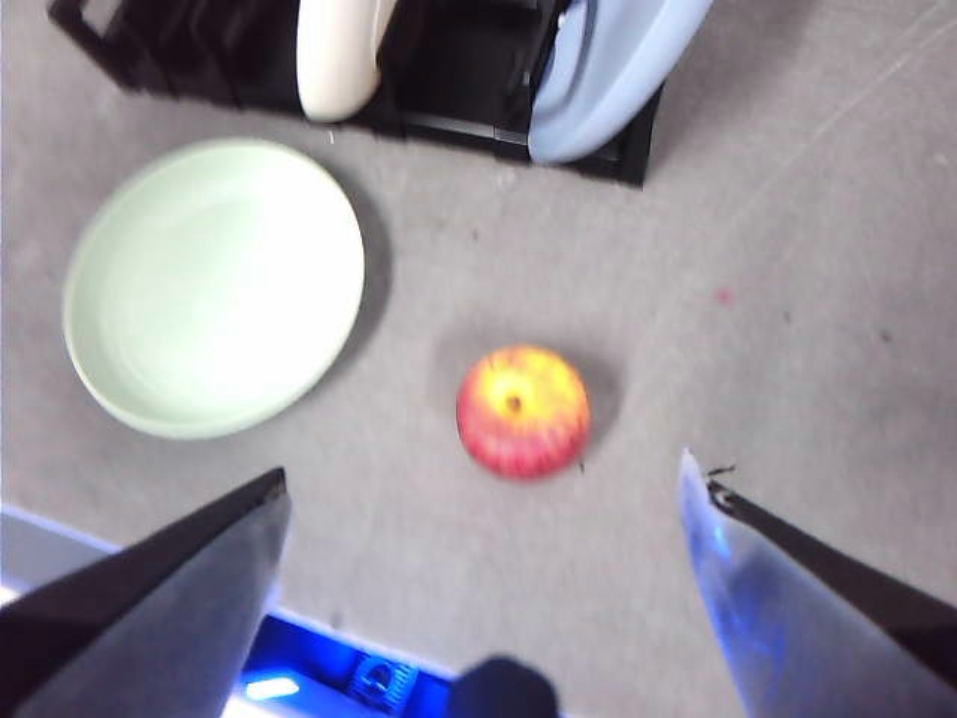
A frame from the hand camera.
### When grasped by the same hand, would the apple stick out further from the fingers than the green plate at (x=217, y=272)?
No

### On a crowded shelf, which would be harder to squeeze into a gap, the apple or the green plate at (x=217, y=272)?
The green plate

